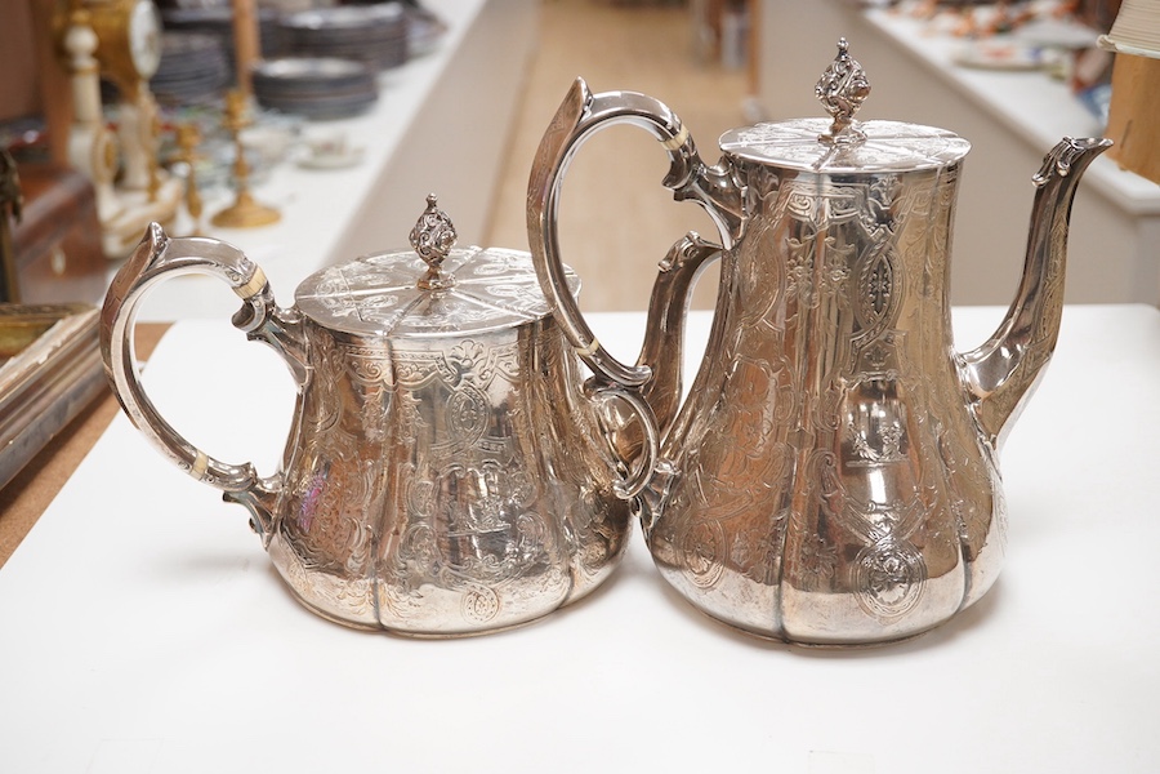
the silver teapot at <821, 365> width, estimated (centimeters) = 23.2
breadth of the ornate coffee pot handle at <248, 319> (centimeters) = 8.7
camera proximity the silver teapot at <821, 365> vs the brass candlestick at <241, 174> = silver teapot
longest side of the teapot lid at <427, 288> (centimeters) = 13.0
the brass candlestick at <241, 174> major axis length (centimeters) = 14.1
